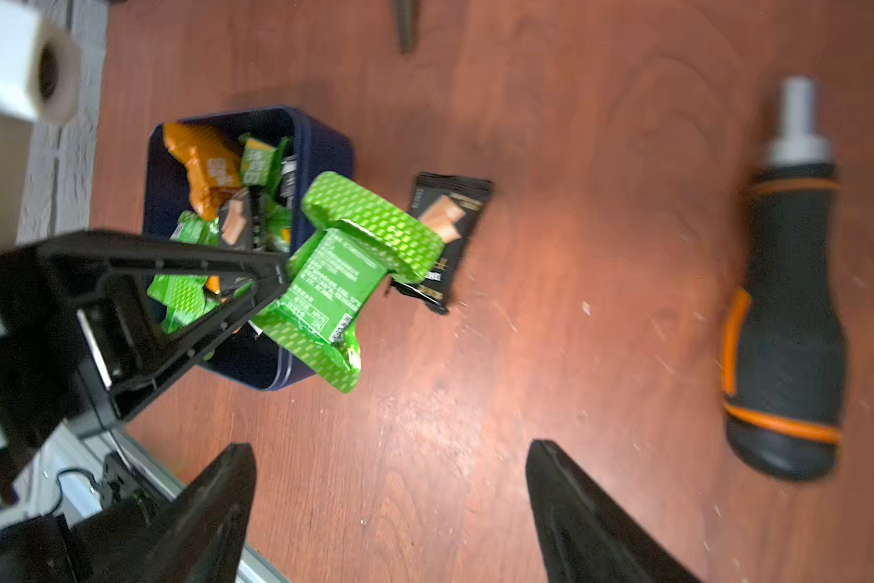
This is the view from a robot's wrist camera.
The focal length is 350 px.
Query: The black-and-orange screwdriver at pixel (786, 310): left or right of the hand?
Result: right
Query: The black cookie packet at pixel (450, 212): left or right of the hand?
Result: right
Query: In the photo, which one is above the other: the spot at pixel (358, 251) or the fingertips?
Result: the spot at pixel (358, 251)
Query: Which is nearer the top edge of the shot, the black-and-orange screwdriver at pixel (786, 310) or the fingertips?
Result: the black-and-orange screwdriver at pixel (786, 310)
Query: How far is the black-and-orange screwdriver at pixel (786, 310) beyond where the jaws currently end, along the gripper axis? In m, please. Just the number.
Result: 0.058
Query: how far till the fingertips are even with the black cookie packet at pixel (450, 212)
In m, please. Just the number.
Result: 0.153
